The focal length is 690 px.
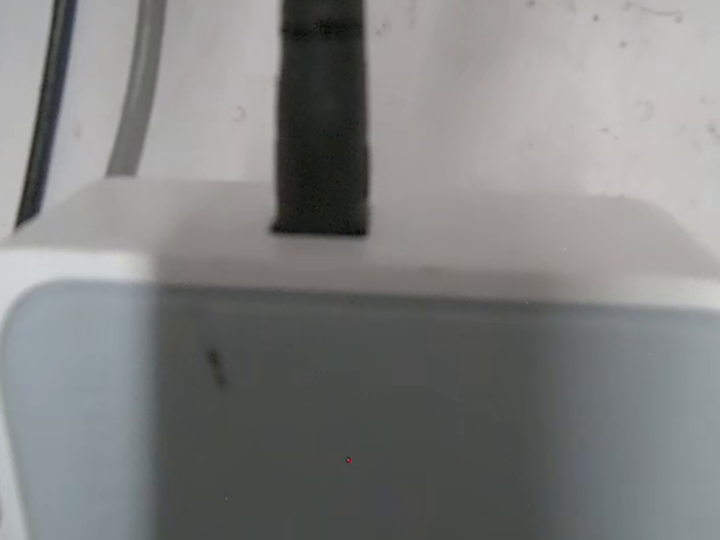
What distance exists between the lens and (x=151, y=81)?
8.03 inches

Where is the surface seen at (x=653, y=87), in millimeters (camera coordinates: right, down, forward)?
(54, -31, 129)

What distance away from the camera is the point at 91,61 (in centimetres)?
21.8

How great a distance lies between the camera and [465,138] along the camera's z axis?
5.91 inches

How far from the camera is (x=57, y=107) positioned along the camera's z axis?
0.228 metres

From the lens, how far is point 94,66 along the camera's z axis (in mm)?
218

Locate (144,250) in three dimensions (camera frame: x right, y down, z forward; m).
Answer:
(-0.017, -0.001, 0.056)

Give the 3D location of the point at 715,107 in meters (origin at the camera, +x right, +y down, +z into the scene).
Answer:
(0.063, -0.027, 0.124)

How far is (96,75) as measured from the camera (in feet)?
0.713

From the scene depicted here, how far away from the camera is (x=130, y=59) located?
208 millimetres

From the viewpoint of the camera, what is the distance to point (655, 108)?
0.423 ft

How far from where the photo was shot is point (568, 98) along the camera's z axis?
13.8 cm
